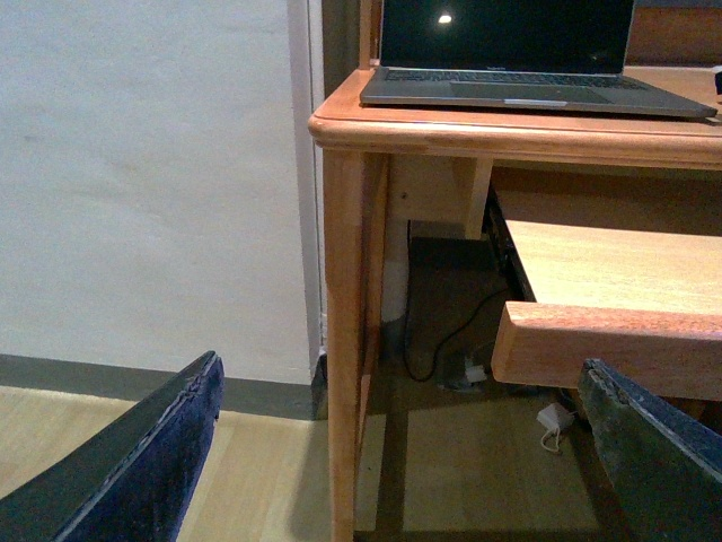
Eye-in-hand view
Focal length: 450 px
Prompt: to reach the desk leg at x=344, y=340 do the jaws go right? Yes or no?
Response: no

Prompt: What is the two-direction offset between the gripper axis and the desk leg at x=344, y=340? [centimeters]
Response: left: 2.6 cm / down: 24.3 cm

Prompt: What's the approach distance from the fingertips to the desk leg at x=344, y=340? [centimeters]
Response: approximately 32.3 cm

